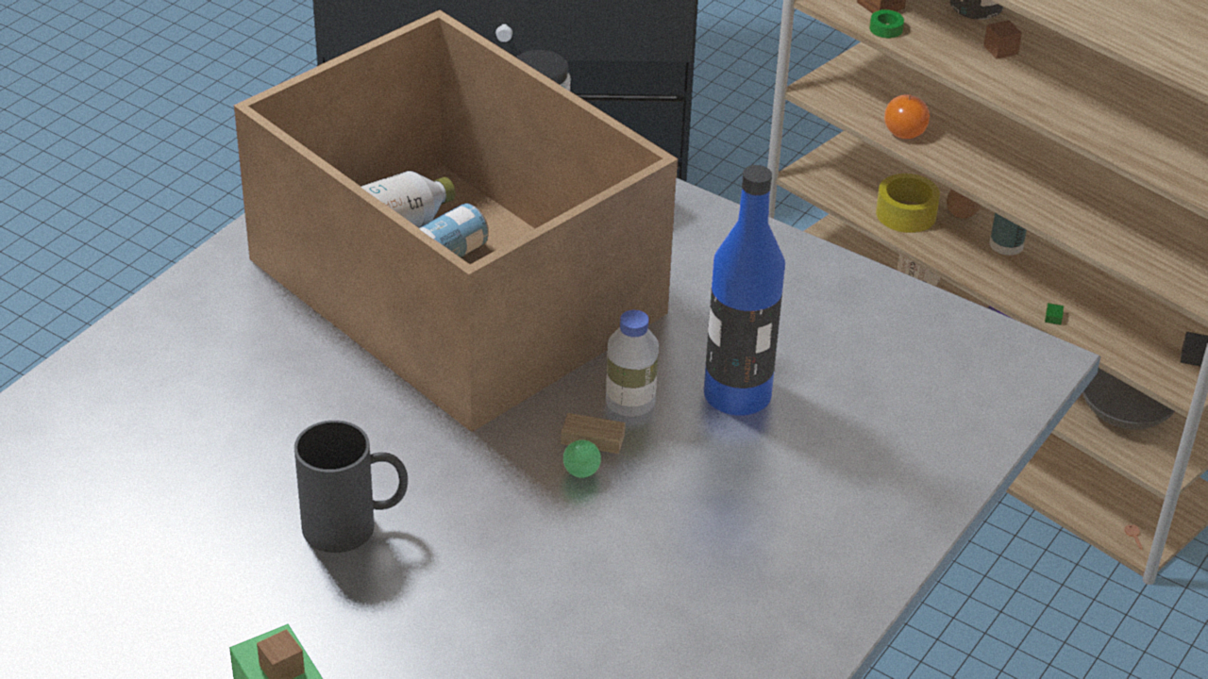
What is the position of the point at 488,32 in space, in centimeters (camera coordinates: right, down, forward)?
(-19.8, -52.5, 370.8)

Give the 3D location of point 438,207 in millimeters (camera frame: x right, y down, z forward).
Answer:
(-196, -157, 2561)

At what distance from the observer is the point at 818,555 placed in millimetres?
2220

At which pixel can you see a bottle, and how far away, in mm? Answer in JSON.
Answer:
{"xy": [746, 306], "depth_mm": 2275}

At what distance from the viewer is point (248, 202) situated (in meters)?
2.495

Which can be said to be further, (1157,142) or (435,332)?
(1157,142)

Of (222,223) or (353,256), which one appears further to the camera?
(222,223)

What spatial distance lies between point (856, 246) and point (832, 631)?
173.9 cm

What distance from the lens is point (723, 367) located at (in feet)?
7.676

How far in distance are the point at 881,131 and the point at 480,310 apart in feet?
4.543

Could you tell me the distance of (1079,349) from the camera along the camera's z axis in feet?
8.127

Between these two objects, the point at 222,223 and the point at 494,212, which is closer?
the point at 494,212

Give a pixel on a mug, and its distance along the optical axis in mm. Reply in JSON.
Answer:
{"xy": [340, 485], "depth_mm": 2144}

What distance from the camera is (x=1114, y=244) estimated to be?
326.4 cm

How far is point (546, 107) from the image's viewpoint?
2.482 meters

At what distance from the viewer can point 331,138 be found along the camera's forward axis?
2540 millimetres

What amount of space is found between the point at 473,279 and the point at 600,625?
374 mm

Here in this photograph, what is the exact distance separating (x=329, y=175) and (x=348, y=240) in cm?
7.7

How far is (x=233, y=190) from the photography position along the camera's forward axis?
4191 millimetres
